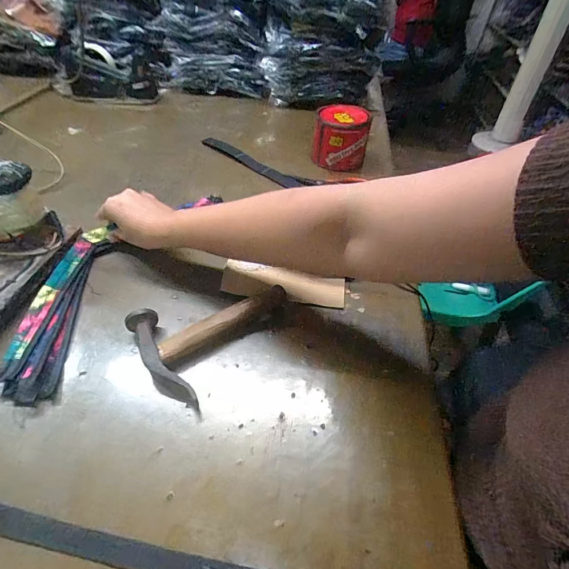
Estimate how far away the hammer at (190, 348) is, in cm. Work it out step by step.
Edge pixels: (279, 286), (187, 406)
True span parallel to the image plane ~ 16.8 cm
Apparent span = sqrt((279 - 187)**2 + (406 - 286)**2) = 151 px
Focal length ~ 340 px
Distance = focal length * true span / apparent span = 340 * 16.8 / 151 = 37.8 cm
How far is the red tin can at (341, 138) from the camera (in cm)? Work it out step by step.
Edge pixels: (341, 104), (341, 172)
True span parallel to the image plane ~ 13.1 cm
Apparent span = 172 - 104 = 68 px
Distance = focal length * true span / apparent span = 340 * 13.1 / 68 = 65.5 cm
